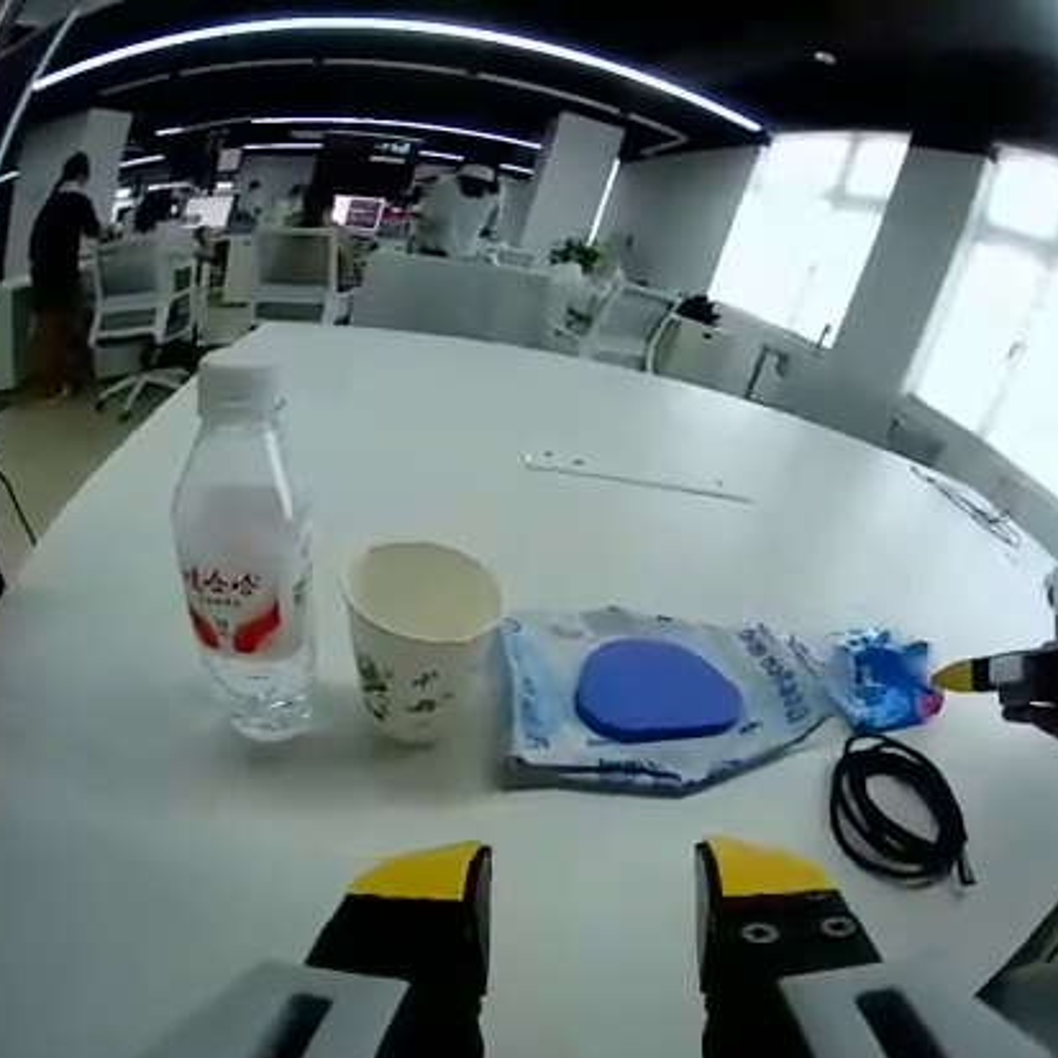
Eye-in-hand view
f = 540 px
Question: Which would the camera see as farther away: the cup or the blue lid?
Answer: the blue lid

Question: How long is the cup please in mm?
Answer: about 94 millimetres

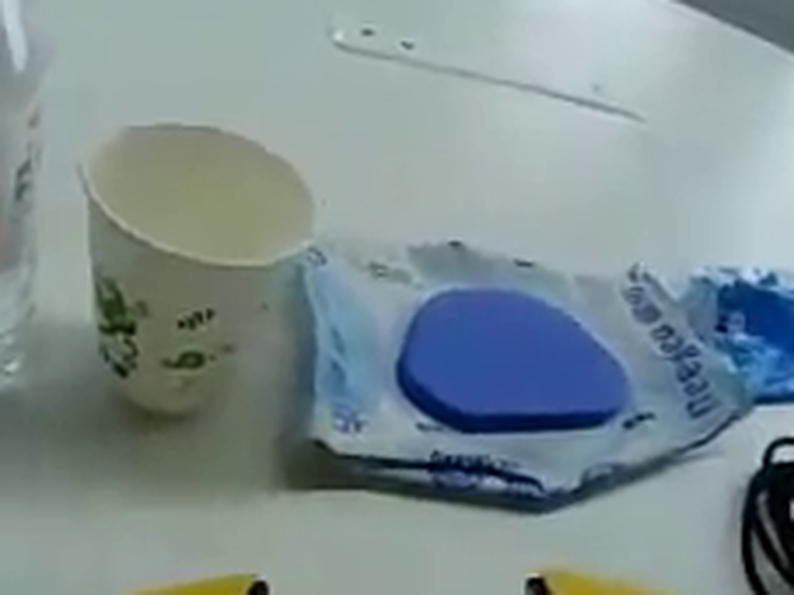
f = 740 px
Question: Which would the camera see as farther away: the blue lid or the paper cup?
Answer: the blue lid

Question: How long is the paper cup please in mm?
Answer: about 91 millimetres

